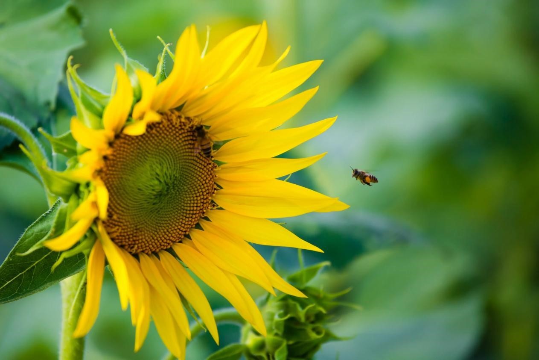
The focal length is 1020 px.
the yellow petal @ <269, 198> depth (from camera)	49.9cm
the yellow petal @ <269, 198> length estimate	5.9cm
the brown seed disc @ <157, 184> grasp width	7.0cm
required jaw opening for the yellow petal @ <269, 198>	1.8cm
